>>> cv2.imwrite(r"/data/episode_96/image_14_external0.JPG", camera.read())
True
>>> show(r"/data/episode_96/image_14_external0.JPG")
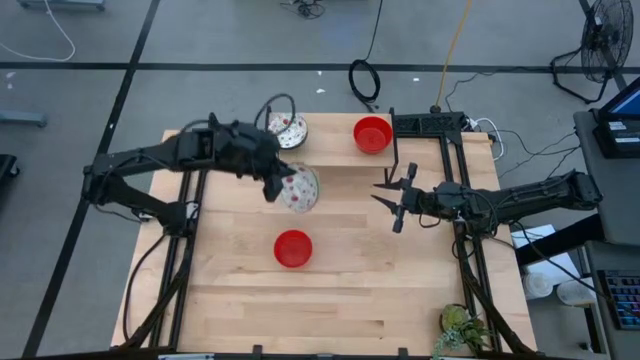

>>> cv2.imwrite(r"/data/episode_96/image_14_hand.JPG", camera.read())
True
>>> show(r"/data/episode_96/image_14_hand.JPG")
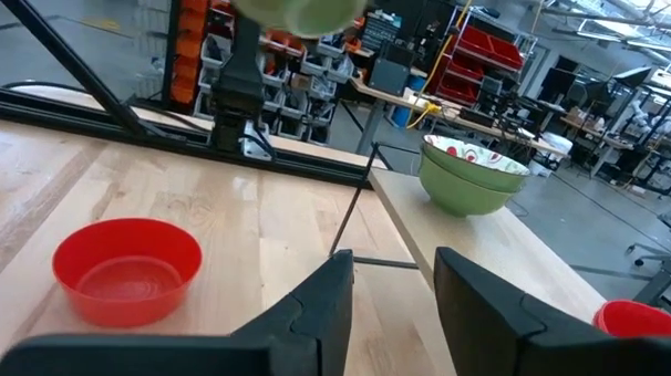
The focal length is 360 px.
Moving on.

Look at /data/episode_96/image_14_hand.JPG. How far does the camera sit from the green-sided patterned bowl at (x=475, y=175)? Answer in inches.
13.1 inches
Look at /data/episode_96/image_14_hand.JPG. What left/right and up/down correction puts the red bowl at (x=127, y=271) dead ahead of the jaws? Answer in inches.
9.8 inches left; 5.6 inches down
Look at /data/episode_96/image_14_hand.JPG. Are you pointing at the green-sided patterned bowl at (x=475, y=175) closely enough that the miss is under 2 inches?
no
